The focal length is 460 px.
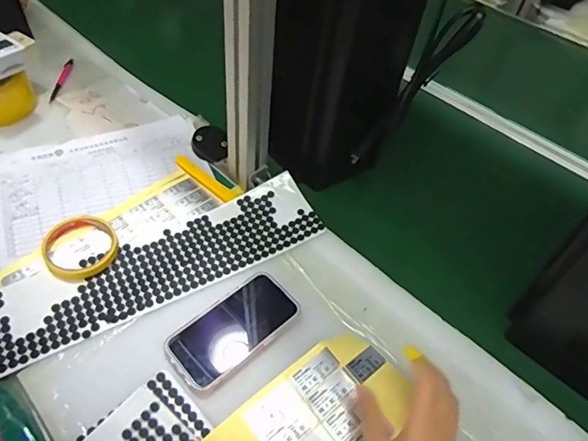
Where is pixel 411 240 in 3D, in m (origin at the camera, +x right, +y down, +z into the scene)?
(0.179, 0.030, 0.709)

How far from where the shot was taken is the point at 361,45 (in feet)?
1.818

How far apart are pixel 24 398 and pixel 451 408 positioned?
16.61 inches

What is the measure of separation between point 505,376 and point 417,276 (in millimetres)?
233

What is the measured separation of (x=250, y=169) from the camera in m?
0.642

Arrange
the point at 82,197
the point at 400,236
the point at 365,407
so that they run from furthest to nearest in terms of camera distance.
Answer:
the point at 400,236 > the point at 82,197 > the point at 365,407

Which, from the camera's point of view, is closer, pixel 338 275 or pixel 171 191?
pixel 338 275

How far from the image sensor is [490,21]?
111.8 cm

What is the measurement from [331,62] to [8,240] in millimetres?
460

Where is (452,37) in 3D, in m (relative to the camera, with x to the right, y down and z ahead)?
(0.179, -0.207, 0.525)

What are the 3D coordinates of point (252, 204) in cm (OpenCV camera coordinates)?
(-5.8, -2.2, 63.9)

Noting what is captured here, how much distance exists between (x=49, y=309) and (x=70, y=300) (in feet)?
0.076

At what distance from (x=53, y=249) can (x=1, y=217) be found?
0.096 m

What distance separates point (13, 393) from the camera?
1.537 ft

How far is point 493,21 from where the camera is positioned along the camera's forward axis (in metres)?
1.117

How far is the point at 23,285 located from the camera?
1.768 feet

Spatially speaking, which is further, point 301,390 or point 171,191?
point 171,191

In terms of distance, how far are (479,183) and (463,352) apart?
0.821 ft

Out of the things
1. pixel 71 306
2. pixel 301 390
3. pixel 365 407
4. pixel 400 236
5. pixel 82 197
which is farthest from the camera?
pixel 400 236

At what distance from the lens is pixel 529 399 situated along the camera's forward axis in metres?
0.499

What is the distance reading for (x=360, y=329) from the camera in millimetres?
537

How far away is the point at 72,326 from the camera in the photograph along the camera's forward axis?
1.692ft

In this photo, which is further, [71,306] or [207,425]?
[71,306]
